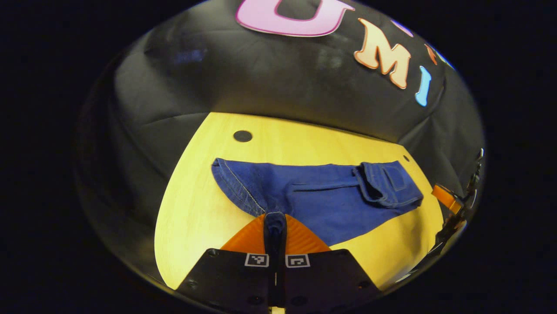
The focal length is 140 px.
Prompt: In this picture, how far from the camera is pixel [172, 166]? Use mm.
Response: 550mm

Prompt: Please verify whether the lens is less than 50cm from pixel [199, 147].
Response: Yep

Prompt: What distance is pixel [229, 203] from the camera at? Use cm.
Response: 23.2cm

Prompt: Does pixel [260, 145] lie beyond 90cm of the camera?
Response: Nope

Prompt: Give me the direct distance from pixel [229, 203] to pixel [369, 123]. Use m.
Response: 0.621m

